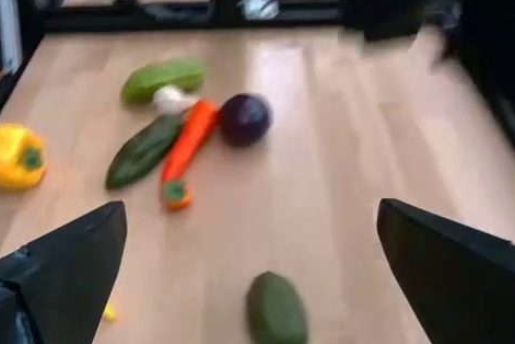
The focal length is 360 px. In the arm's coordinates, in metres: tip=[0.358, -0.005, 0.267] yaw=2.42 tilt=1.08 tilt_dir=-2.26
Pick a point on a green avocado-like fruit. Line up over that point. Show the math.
Green avocado-like fruit: at (278, 312)
Going straight down, the gripper lands: below the image
Offset right in the image ≈ 0.034 m
Offset up in the image ≈ 0.045 m
Image right, in the arm's axes = (cos(yaw), sin(yaw)) = (cos(2.42), sin(2.42)) = (-0.751, 0.661)
Image up, in the arm's axes = (-sin(yaw), cos(yaw)) = (-0.661, -0.751)
Move = offset right · image right + offset up · image up = 0.034 · (-0.751, 0.661) + 0.045 · (-0.661, -0.751) = (-0.055, -0.011) m
Target = tip + move = (0.358, -0.005) + (-0.055, -0.011) = (0.303, -0.016) m
Length of the move = √((-0.055)² + (-0.011)²) = 0.056 m
Lined up before moving (within 0.02 m)? 0.056 ≥ 0.02, so no
